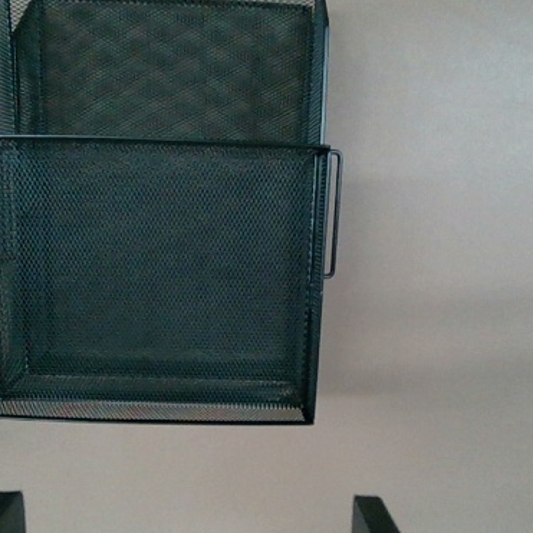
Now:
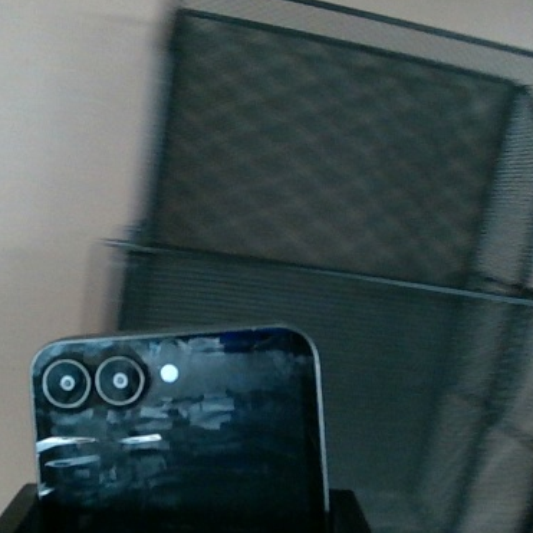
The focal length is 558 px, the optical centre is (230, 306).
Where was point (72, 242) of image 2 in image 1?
out of view
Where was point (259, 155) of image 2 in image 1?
[112, 92]
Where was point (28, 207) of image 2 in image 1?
out of view
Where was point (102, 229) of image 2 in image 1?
hidden
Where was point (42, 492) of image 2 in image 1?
on the gripper
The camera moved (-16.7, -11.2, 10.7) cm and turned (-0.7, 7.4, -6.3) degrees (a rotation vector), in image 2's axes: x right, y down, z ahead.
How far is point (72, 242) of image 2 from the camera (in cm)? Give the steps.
Same point in image 1: out of view, so can't triangulate
Depth: about 37.2 cm
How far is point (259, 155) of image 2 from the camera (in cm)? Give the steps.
Same point in image 1: (112, 92)
Lens distortion: small
With the camera's turn undone = (112, 92) rotated by (0.7, -7.4, 6.3) degrees = (60, 61)
Shift in x = 60 - 259 = -199 px
Pixels from centre = 60 - 230 = -170 px
Depth = (focal length * move right - pixels from centre * move ahead) / shift = (558 * (-16.7) - (-170) * 10.7) / (-199) = (-9318.6 - (-1819)) / (-199) = -7499.6 / (-199) = 37.7 cm
